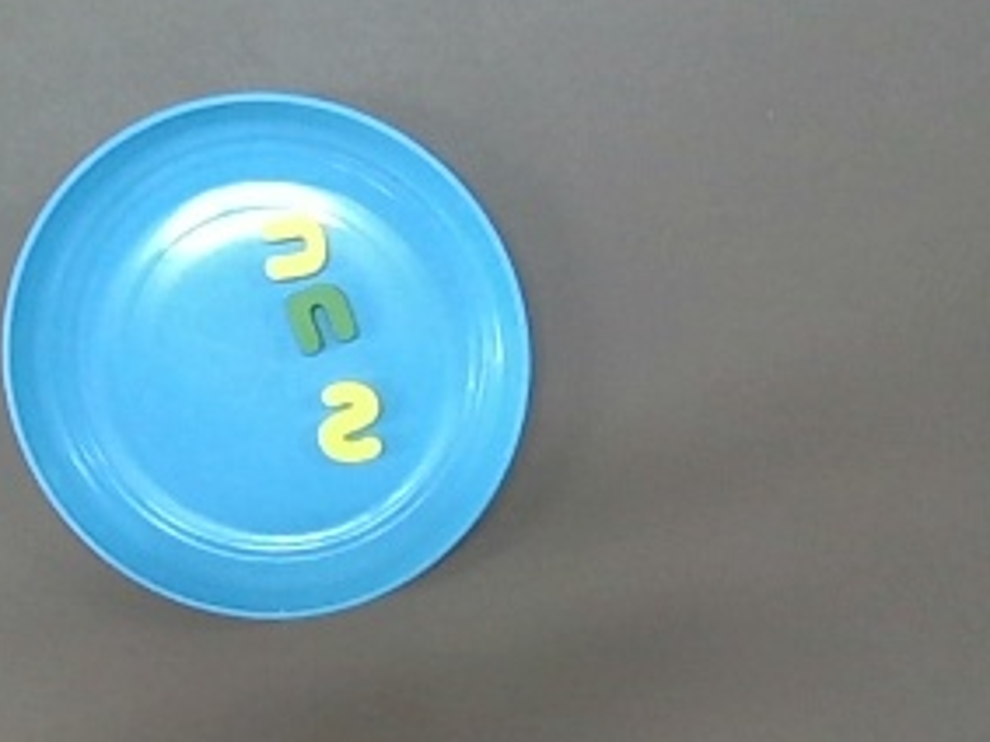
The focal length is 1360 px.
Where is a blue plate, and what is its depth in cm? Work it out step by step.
Pixel: (264, 327)
Edge pixels: (5, 357), (526, 357)
Size in the image = 526 - 5 = 521 px
Actual size ≈ 19.6 cm
Distance from the camera = focal length · actual size / size in the image = 1360 · 19.6 / 521 = 51.2 cm
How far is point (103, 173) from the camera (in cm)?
49.6
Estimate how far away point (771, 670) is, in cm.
57.4
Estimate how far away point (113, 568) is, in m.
0.549
